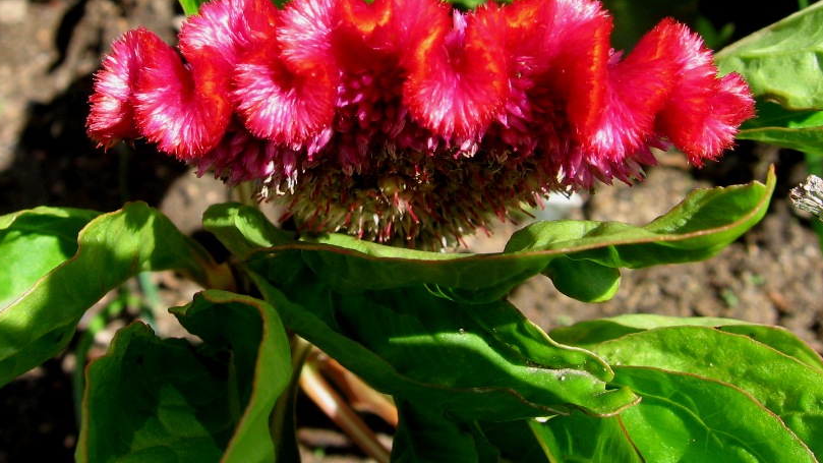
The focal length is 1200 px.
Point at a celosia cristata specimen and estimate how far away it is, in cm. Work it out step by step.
Pixel: (416, 106)
Edge pixels: (93, 101), (749, 106)
Size in pixels = sqrt((749 - 93)**2 + (106 - 101)**2) = 656 px
Real size ~ 9.5 cm
Distance = focal length * real size / size in pixels = 1200 * 9.5 / 656 = 17.4 cm
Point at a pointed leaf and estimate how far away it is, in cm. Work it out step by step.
Pixel: (437, 345)
Edge pixels: (253, 277), (625, 405)
Size in pixels = sqrt((625 - 253)**2 + (405 - 277)**2) = 393 px
Real size ~ 6.5 cm
Distance = focal length * real size / size in pixels = 1200 * 6.5 / 393 = 19.8 cm
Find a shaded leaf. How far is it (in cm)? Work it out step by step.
Pixel: (520, 255)
Edge pixels: (232, 251), (766, 210)
Size in pixels = sqrt((766 - 232)**2 + (251 - 210)**2) = 536 px
Real size ~ 8.0 cm
Distance = focal length * real size / size in pixels = 1200 * 8.0 / 536 = 17.9 cm
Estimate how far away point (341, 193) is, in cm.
19.5
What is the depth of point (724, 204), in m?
0.167
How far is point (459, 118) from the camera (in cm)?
16.4
